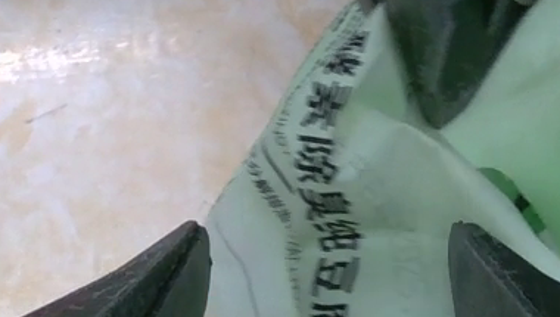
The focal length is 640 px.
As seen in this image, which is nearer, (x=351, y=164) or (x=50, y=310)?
(x=50, y=310)

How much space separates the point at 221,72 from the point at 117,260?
4.22 inches

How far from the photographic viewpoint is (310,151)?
145 millimetres

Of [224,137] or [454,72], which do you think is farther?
[224,137]

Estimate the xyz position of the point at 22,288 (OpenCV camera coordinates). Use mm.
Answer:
(-117, 59, 306)

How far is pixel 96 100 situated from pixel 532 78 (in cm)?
22.3

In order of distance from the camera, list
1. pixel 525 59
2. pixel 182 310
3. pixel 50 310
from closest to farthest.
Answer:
pixel 50 310 < pixel 182 310 < pixel 525 59

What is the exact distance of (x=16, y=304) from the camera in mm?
304

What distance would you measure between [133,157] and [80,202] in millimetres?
33

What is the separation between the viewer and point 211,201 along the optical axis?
0.324 meters

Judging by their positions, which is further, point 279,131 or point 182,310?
point 279,131

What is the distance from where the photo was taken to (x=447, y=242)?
14.2 centimetres

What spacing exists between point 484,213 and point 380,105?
35mm

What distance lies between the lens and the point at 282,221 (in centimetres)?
15.8

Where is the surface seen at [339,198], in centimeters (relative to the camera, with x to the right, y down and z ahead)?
(1.4, 0.9, 14.5)

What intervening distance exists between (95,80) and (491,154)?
0.214 meters

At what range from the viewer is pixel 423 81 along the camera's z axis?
0.162m

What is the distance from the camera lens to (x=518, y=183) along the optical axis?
187 millimetres

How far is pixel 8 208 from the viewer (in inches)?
12.30

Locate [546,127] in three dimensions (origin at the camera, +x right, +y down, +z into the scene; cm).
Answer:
(7.7, -0.9, 17.8)

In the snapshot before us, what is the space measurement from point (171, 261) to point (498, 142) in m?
0.110

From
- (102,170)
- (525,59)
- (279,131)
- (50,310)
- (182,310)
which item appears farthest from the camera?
(102,170)

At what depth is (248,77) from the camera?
0.340m
